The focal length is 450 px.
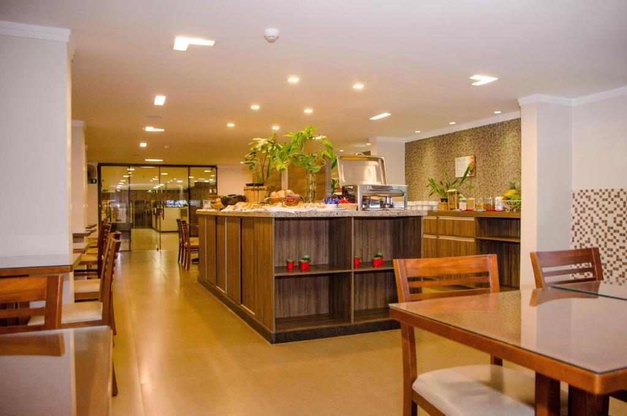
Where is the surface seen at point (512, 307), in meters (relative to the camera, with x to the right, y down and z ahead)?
(0.68, 0.34, 1.56)

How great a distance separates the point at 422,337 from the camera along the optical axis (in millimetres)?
3875

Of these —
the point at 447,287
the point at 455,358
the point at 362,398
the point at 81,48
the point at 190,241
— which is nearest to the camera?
the point at 362,398

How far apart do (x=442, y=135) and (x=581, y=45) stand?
4.26 metres

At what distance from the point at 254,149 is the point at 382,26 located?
1.71 m

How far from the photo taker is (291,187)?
9609 millimetres

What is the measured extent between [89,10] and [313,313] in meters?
3.04

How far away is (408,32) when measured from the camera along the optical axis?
3643mm

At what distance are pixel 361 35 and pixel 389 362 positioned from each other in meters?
2.56

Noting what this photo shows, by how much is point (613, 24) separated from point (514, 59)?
92 cm

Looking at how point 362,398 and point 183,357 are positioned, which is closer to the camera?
point 362,398

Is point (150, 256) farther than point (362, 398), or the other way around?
point (150, 256)

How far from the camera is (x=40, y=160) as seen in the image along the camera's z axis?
11.6ft

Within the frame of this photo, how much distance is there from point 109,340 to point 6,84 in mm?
3015

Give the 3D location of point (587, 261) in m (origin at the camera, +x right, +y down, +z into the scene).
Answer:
(1.43, 0.28, 2.37)

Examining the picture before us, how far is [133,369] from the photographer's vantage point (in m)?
3.15

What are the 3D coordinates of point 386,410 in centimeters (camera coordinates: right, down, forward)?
(40, 111, 249)

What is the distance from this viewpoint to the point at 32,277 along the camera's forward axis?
1.73m

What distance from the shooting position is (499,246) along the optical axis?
6465mm

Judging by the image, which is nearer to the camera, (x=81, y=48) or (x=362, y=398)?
(x=362, y=398)

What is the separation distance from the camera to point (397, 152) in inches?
360

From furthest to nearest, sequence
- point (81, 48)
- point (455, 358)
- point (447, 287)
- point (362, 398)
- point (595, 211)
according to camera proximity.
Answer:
point (447, 287), point (595, 211), point (81, 48), point (455, 358), point (362, 398)

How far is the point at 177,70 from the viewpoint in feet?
15.1
